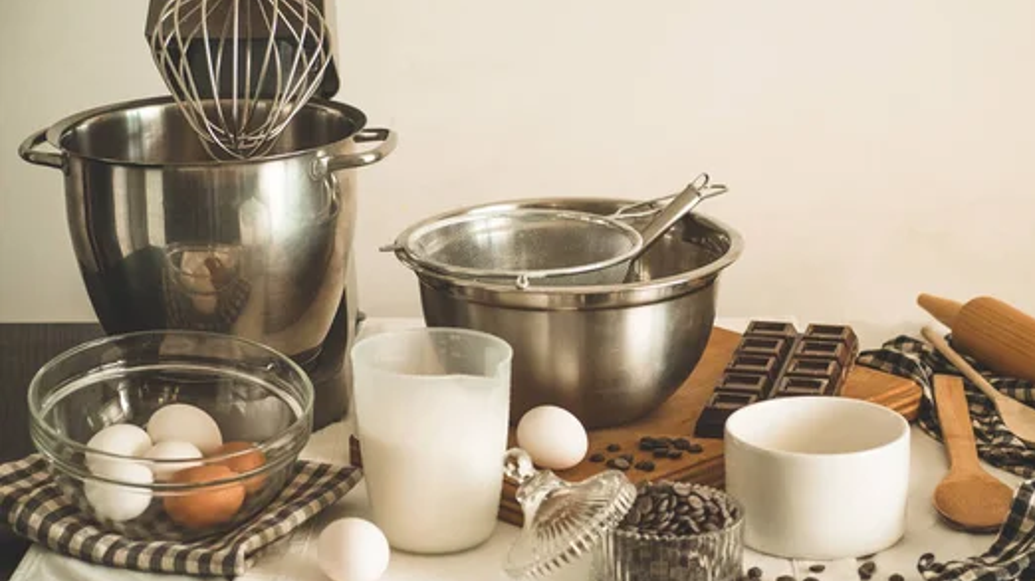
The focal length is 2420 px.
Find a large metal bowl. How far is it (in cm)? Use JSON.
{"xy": [595, 322], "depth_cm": 170.8}
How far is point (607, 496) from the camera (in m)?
1.55
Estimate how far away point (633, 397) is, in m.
1.75
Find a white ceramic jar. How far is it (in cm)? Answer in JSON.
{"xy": [819, 476], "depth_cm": 157.1}
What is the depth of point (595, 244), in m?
1.84
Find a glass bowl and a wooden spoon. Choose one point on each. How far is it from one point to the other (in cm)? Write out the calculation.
Glass bowl: at (151, 385), depth ≈ 168.2 cm
Wooden spoon: at (966, 472), depth ≈ 170.0 cm
Difference in the image plane ≈ 57.2 cm
Depth difference = 170.0 − 168.2 = 1.8 cm
Distance = √(difference in the image plane² + depth difference²) = √(57.2² + 1.8²) = 57.2 cm
